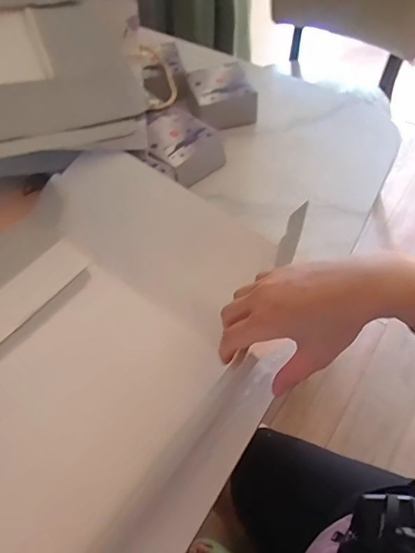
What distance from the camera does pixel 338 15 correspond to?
1238mm

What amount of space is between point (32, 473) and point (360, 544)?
31.7 centimetres

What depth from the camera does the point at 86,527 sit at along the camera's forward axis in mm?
347

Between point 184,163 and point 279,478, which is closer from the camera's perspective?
point 184,163

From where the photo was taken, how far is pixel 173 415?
0.400 meters

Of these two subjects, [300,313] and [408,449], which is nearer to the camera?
[300,313]

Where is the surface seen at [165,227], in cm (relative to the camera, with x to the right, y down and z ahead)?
(-4.7, -5.4, 47.3)

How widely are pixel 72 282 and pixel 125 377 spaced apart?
12.4 cm

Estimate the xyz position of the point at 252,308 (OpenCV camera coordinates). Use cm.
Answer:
(3.6, 2.6, 33.8)

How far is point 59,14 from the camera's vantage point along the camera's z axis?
0.600 m

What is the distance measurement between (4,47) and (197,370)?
19.13 inches

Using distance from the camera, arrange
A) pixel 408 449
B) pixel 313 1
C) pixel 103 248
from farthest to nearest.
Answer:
pixel 313 1 > pixel 408 449 > pixel 103 248

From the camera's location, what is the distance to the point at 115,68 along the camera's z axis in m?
0.568

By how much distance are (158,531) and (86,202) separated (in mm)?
345

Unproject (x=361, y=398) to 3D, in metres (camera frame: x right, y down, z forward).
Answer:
(0.397, 0.314, 1.104)

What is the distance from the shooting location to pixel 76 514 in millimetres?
351

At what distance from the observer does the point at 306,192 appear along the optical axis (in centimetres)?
53.9

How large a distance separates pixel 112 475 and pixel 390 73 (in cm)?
121.5

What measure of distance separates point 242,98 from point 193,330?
356 millimetres

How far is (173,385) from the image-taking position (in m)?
0.412

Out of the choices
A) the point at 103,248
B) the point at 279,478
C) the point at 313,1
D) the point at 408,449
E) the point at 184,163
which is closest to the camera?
the point at 103,248

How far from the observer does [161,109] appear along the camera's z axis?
1.955 feet

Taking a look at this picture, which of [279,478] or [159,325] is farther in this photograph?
[279,478]
